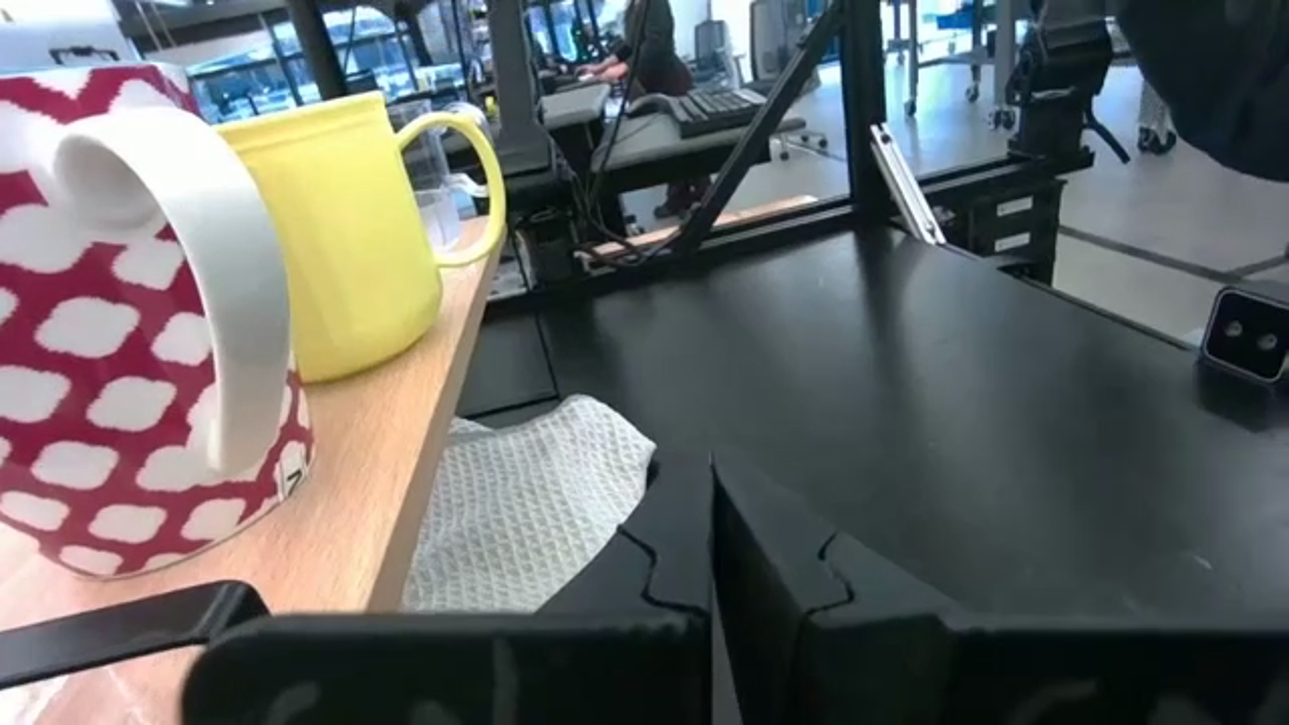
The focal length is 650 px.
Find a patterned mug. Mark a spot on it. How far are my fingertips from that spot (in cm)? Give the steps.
Where the fingertips would meet: at (710, 483), depth ≈ 11.0 cm
Patterned mug: at (121, 345), depth ≈ 12.9 cm
Forward = object depth - fingertip depth = 12.9 - 11.0 = 1.9 cm
Right of the fingertips ≈ -11.6 cm
Down from the fingertips ≈ -2.4 cm
Distance = √(forward² + right² + down²) = √(1.9² + (-11.6)² + (-2.4)²) = 12.0 cm
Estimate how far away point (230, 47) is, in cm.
443.1
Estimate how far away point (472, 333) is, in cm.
28.2
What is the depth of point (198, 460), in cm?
14.4
